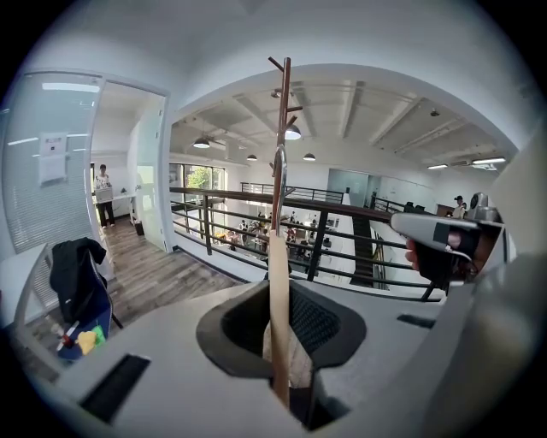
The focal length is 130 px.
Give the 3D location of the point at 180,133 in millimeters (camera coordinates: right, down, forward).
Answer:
(-3459, -3073, 3649)

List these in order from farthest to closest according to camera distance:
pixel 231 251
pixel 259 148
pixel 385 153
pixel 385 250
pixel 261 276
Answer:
pixel 259 148
pixel 385 153
pixel 385 250
pixel 231 251
pixel 261 276

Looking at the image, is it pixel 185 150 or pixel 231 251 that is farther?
pixel 185 150

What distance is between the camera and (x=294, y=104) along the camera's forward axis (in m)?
3.152

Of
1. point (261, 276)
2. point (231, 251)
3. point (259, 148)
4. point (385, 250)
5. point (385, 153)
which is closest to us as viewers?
point (261, 276)

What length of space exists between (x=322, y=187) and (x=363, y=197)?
85.34 inches

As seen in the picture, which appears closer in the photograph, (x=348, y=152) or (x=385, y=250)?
(x=385, y=250)

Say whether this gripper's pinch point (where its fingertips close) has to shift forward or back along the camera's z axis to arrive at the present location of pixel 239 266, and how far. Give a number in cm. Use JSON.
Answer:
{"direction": "forward", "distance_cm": 138.0}

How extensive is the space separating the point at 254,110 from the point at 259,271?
4.544m

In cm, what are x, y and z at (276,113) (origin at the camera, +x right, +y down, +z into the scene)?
(6.6, -360.7, 377.8)

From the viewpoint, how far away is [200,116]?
11.180 feet

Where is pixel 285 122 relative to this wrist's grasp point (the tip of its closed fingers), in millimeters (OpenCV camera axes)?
(35, -444, 354)

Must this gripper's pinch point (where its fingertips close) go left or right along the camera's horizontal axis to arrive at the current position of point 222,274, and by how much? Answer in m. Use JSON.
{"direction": "left", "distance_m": 0.649}

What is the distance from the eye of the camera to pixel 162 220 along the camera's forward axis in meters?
1.565

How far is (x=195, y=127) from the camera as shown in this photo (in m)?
3.922

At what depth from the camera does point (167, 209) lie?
62.99 inches

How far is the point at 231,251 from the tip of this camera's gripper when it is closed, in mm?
1653

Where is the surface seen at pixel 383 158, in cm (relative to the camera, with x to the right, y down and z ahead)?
(508.0, -273.2, 467.2)

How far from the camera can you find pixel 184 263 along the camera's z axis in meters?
1.515

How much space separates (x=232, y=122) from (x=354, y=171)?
5731mm

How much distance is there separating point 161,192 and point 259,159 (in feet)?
19.731

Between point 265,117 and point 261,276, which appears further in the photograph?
point 265,117

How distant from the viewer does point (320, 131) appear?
5057 mm

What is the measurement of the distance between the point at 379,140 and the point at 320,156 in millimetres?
2870

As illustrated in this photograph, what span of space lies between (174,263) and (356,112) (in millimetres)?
6102

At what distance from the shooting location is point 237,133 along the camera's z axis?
4.985 m

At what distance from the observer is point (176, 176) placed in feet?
15.025
